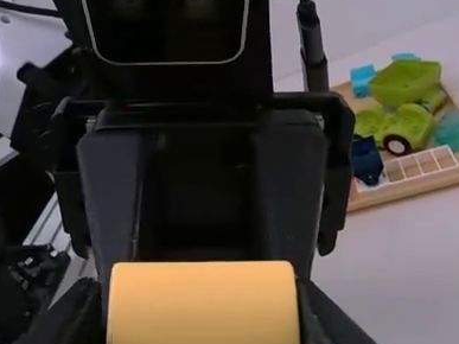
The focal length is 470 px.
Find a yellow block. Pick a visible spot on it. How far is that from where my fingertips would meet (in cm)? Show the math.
Where the fingertips would meet: at (192, 300), depth ≈ 9.5 cm
Yellow block: at (204, 335), depth ≈ 7.7 cm
Ahead = object depth - fingertip depth = 7.7 - 9.5 = -1.8 cm
Right of the fingertips ≈ 0.2 cm
Down from the fingertips ≈ -0.1 cm
Total distance = sqrt(ahead^2 + right^2 + down^2) = sqrt((-1.8)^2 + 0.2^2 + (-0.1)^2) = 1.8 cm
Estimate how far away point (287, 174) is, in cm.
12.6
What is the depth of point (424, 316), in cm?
35.0
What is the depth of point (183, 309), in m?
0.078
